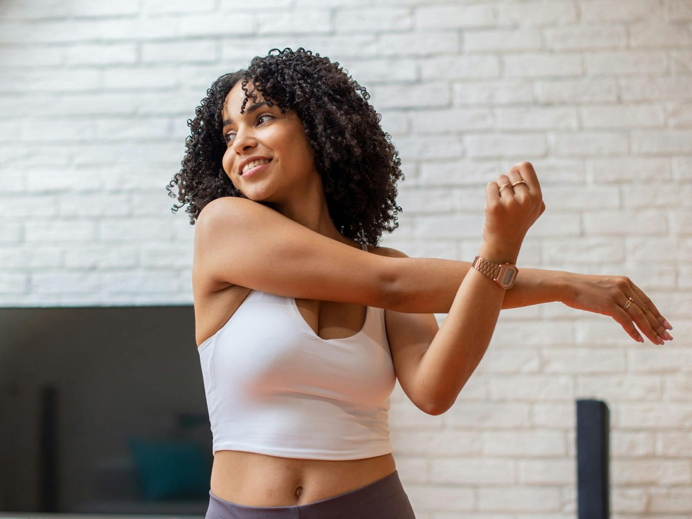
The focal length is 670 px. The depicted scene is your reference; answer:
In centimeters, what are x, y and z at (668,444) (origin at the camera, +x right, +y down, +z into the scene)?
(107, 61, 222)

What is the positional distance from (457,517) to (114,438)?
1.16m

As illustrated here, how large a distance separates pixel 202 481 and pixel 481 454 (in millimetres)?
926

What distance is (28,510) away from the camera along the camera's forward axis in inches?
85.9

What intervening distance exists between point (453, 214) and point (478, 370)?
541 mm

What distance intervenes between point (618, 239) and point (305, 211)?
1.50 metres

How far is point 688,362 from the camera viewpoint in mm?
2249

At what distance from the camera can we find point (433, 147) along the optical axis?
2.35 m

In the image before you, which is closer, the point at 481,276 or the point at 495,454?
the point at 481,276

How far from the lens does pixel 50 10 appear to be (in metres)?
2.48

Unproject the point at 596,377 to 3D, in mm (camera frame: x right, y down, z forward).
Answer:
(840, 396, 2246)

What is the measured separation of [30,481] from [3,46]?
1.58 m

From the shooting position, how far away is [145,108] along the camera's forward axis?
2.43 m

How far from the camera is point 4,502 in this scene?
2189 millimetres

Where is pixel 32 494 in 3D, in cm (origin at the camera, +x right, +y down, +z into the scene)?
(-104, 78, 218)

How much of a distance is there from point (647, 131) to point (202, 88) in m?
1.58

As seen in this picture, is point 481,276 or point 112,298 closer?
point 481,276

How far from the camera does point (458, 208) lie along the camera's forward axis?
2322mm

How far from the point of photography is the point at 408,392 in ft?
3.47

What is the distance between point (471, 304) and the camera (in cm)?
91
